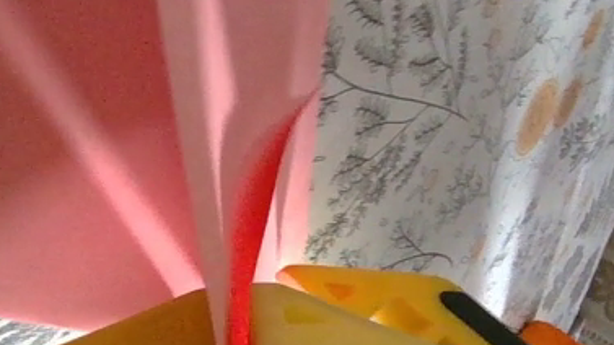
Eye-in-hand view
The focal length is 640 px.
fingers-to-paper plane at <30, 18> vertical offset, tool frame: Up by 4.0cm
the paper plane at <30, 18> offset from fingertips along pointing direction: 1.9cm
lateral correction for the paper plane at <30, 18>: Left
